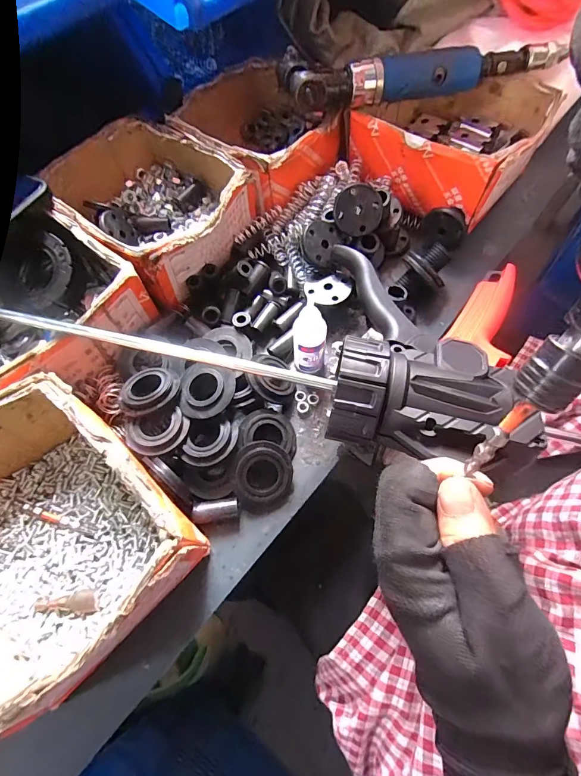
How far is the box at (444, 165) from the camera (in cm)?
39.0
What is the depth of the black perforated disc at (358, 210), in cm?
34.3
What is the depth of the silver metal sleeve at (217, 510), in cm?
27.9
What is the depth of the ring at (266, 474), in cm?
28.1
